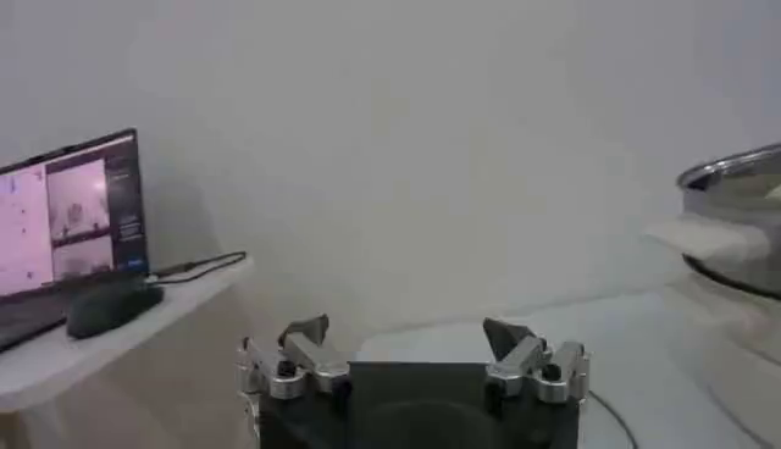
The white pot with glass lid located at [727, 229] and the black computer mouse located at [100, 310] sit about 55.9 cm from each other.
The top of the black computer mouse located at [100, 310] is 25.7 cm above the work surface.
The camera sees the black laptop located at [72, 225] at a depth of 67.6 cm.
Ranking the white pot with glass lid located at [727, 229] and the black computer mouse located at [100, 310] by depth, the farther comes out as the black computer mouse.
